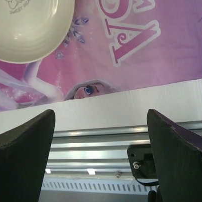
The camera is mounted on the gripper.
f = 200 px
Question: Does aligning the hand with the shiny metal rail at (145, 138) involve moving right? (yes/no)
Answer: yes

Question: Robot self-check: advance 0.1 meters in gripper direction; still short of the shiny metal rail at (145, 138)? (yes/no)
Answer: no

